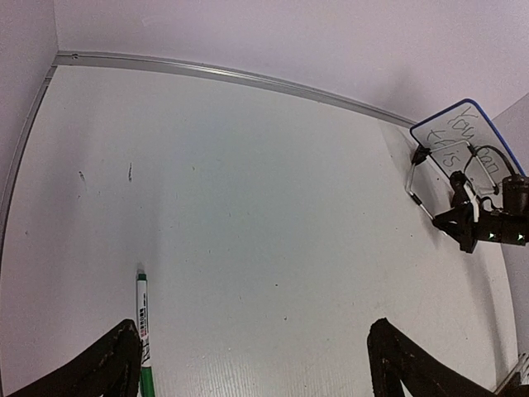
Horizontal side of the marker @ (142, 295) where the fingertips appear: right
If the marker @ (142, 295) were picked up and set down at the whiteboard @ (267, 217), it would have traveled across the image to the right.
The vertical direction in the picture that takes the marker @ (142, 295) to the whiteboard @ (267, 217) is up.
